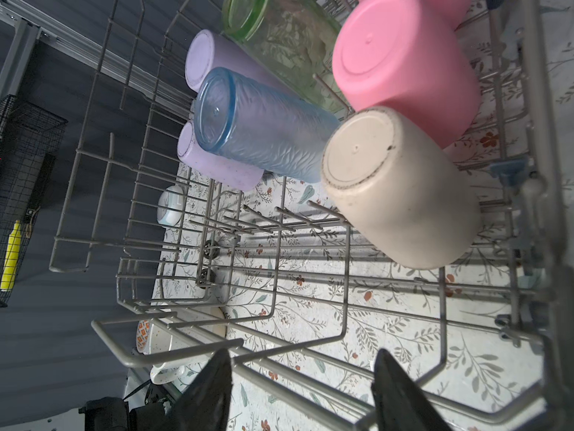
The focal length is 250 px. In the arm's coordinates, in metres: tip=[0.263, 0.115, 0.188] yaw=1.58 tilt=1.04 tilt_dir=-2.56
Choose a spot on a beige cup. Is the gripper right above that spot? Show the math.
Beige cup: at (394, 182)
Where the gripper would land: (437, 334)
Gap right in the image ≈ 0.032 m, after correcting for the viewing angle (in raw pixels, the point is left of the landing spot)
Gap up in the image ≈ 0.073 m
Image right, in the arm's axes = (cos(yaw), sin(yaw)) = (cos(1.58), sin(1.58)) = (-0.009, 1.000)
Image up, in the arm's axes = (-sin(yaw), cos(yaw)) = (-1.000, -0.009)
Move = gap right × image right + gap up × image up = 0.032 × (-0.009, 1.000) + 0.073 × (-1.000, -0.009) = (-0.073, 0.031) m
Goal = tip + move = (0.263, 0.115) + (-0.073, 0.031) = (0.190, 0.146) m
Distance to move = √((-0.073)² + 0.031²) = 0.079 m
Lined up (within 0.02 m)? 0.079 ≥ 0.02, so no
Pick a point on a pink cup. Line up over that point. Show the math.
Pink cup: at (401, 66)
Where the gripper would land: (437, 334)
Gap right in the image ≈ 0.044 m, after correcting for the viewing angle (in raw pixels, the point is left of the landing spot)
Gap up in the image ≈ 0.135 m
Image right, in the arm's axes = (cos(yaw), sin(yaw)) = (cos(1.58), sin(1.58)) = (-0.009, 1.000)
Image up, in the arm's axes = (-sin(yaw), cos(yaw)) = (-1.000, -0.009)
Move = gap right × image right + gap up × image up = 0.044 × (-0.009, 1.000) + 0.135 × (-1.000, -0.009) = (-0.135, 0.043) m
Goal = tip + move = (0.263, 0.115) + (-0.135, 0.043) = (0.128, 0.158) m
Distance to move = √((-0.135)² + 0.043²) = 0.142 m
Lined up before moving (within 0.02 m)? 0.142 ≥ 0.02, so no
